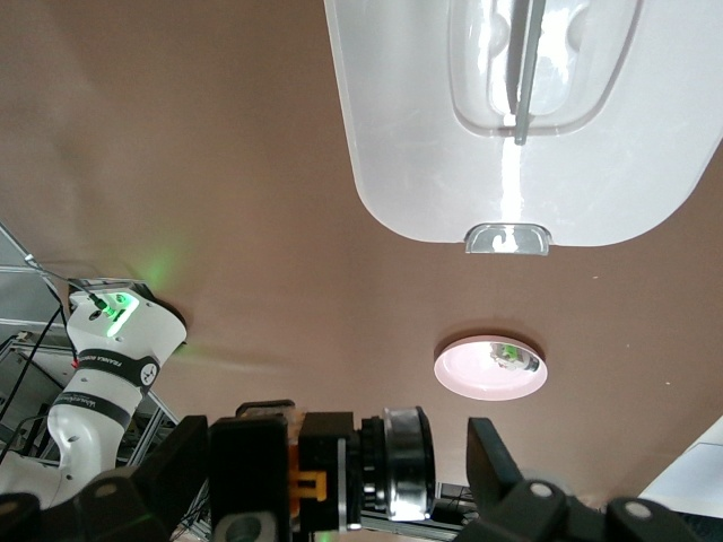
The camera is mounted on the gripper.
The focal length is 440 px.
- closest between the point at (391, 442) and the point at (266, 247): point at (391, 442)
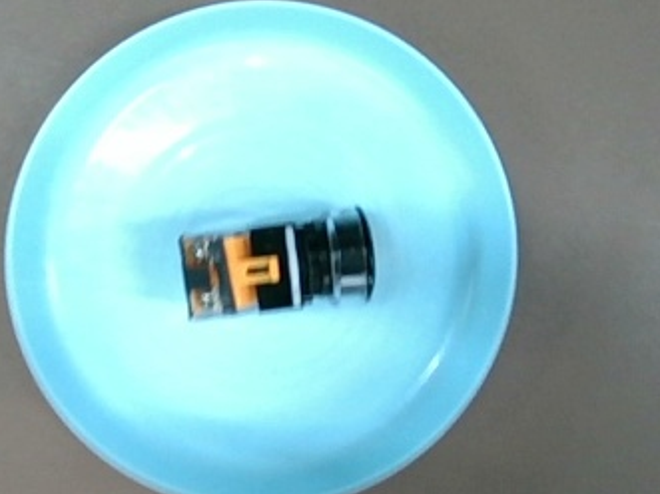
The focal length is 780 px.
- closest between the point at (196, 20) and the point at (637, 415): point at (196, 20)
